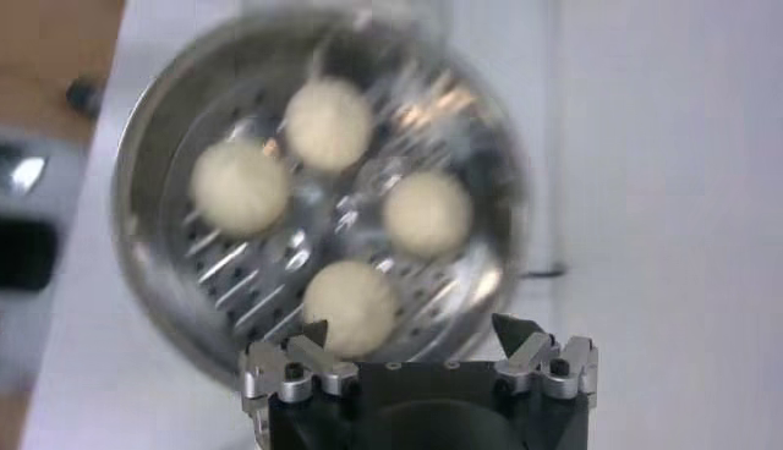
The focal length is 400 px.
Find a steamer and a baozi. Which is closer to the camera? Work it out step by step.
Steamer: at (147, 246), depth: about 28.1 cm
Baozi: at (428, 213), depth: about 32.9 cm
Depths: 28.1 < 32.9
Closer: steamer
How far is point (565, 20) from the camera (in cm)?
63.0
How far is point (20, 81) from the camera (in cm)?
112.0
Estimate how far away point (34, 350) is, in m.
0.817
